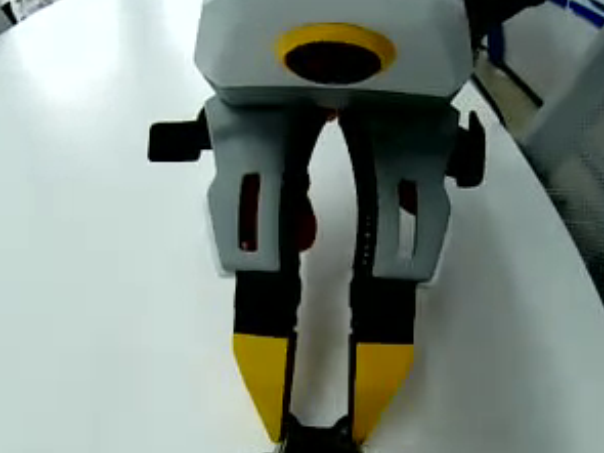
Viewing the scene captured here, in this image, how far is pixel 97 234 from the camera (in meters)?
0.267

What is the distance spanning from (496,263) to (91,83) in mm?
508

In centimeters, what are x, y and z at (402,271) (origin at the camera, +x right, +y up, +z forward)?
(3.5, -1.5, 14.8)

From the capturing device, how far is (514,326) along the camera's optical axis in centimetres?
20.2

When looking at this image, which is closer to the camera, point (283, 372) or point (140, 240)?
point (283, 372)

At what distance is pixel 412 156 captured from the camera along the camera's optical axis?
14.4cm

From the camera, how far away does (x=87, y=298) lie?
0.227m

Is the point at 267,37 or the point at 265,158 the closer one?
the point at 267,37

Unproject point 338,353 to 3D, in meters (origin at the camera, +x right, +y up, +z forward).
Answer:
(0.017, -0.059, 0.194)

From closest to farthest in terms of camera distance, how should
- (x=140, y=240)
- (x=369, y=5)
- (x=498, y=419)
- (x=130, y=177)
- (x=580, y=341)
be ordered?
(x=369, y=5) → (x=498, y=419) → (x=580, y=341) → (x=140, y=240) → (x=130, y=177)

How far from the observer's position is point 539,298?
21.5cm

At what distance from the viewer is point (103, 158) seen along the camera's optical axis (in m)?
0.340

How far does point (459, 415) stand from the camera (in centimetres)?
16.8

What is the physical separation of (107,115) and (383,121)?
0.352 m

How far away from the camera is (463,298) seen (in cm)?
21.6

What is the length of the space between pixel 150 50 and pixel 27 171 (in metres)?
0.289

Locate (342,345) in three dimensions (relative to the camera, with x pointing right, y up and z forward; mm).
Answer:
(19, -55, 197)

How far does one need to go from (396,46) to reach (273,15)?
2.6 centimetres

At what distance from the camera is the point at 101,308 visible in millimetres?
221

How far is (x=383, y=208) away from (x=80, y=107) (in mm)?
421

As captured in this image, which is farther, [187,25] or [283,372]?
[187,25]

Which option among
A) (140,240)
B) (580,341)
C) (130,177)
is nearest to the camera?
(580,341)

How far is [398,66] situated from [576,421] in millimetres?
178
